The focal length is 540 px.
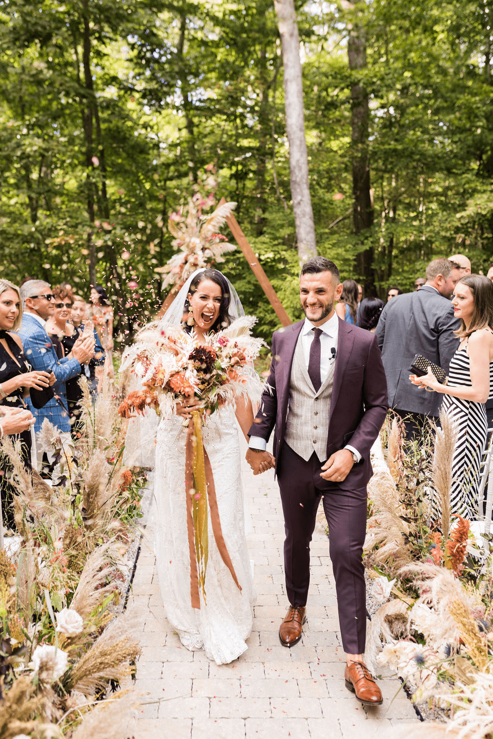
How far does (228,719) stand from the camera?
2.74 m

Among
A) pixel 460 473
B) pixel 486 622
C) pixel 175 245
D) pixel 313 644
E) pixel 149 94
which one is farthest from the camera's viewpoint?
pixel 149 94

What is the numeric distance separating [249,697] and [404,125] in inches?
512

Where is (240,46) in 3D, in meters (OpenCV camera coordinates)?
(-0.16, -7.83, 13.16)

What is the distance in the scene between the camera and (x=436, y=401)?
205 inches

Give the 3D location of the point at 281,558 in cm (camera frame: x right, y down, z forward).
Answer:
(30, 159, 455)

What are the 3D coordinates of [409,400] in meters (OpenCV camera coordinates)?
(1.60, 0.30, 5.30)

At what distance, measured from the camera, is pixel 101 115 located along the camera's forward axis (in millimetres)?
13391

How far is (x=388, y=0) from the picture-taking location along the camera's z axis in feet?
39.3

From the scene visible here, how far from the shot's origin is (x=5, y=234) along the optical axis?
12.5 m

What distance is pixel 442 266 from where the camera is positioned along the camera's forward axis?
5.38 meters

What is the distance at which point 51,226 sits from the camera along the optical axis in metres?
12.2

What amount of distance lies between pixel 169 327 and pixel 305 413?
975 millimetres

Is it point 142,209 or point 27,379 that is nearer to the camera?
point 27,379

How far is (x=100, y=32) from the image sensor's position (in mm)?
12703

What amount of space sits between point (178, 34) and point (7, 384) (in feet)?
45.5

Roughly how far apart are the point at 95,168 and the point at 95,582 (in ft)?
40.4

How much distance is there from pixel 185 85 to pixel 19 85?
3.75 m

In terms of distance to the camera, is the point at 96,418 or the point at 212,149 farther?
the point at 212,149

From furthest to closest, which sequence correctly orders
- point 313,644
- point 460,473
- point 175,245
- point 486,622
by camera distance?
point 175,245, point 460,473, point 313,644, point 486,622

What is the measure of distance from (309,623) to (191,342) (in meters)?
2.06

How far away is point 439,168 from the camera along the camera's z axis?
1295cm

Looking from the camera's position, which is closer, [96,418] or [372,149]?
[96,418]
